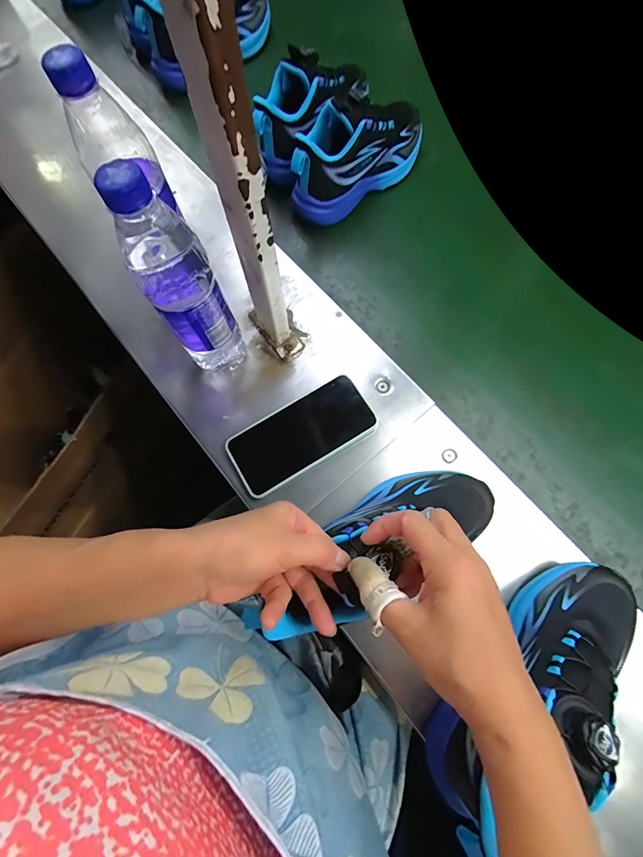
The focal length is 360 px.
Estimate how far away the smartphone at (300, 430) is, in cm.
40.2
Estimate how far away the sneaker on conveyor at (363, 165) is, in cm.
48.8
